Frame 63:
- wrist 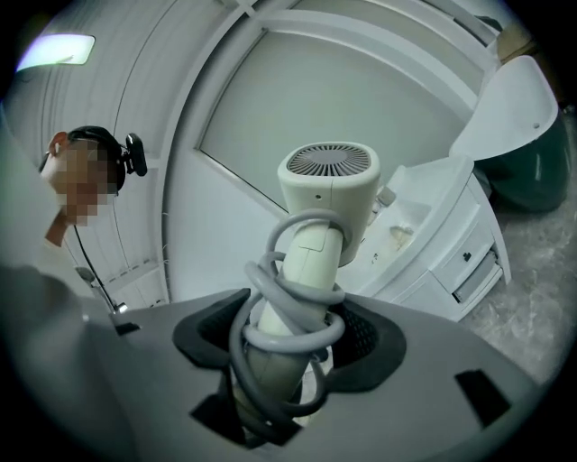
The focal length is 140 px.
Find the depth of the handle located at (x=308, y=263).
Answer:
8.6 cm
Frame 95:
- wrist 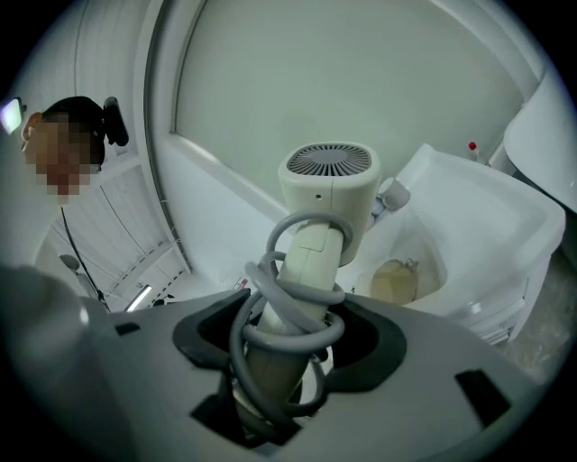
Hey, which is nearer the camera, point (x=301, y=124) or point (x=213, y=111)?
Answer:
point (x=301, y=124)
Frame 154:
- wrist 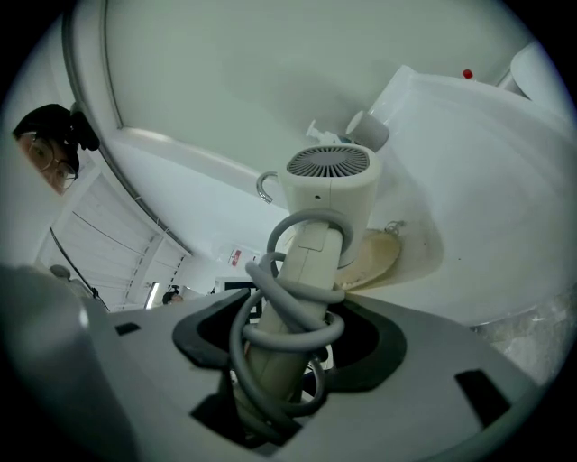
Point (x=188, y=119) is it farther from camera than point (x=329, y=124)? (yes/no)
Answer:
yes
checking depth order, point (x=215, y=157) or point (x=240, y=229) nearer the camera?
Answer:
point (x=215, y=157)
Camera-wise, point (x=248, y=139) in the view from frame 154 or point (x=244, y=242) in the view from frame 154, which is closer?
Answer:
point (x=248, y=139) in the view from frame 154
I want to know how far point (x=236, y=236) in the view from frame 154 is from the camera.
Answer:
136.6 cm
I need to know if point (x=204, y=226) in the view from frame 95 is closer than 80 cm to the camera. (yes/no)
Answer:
no
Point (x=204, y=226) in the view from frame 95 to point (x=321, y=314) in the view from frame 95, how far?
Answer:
158.8 cm
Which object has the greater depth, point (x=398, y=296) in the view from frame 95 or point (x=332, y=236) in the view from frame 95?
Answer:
point (x=398, y=296) in the view from frame 95
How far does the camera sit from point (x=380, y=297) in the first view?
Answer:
41.0 cm
